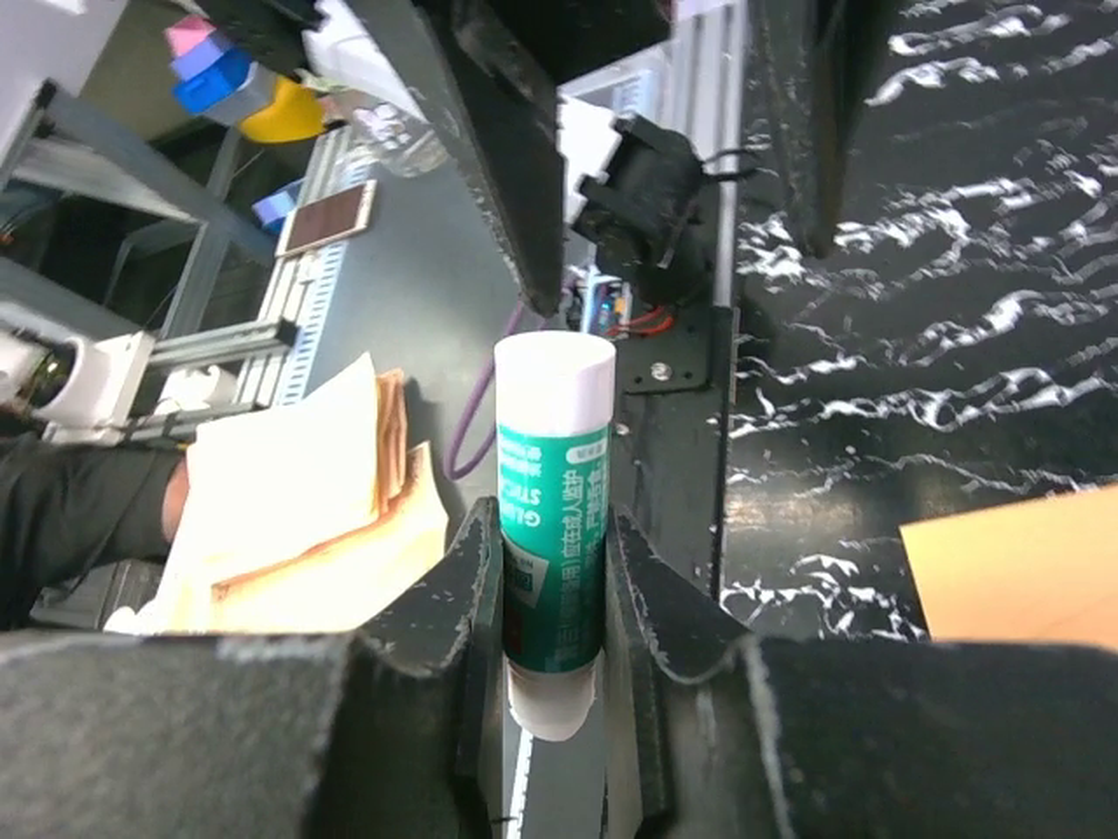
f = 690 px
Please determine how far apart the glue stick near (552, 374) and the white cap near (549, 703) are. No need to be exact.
6 cm

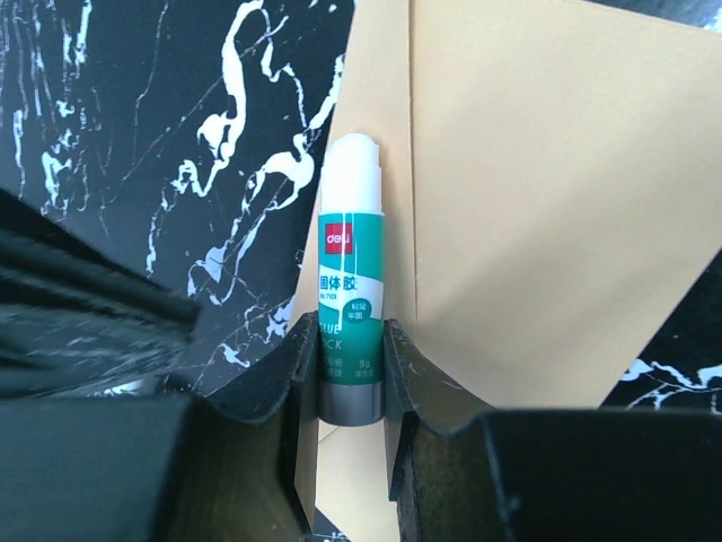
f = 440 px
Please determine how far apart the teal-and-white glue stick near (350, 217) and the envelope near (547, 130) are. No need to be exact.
5 cm

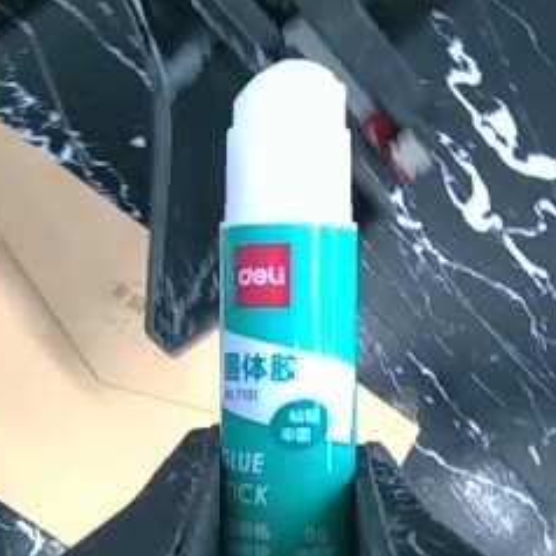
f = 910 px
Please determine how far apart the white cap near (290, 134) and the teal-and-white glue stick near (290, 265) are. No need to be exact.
2 cm

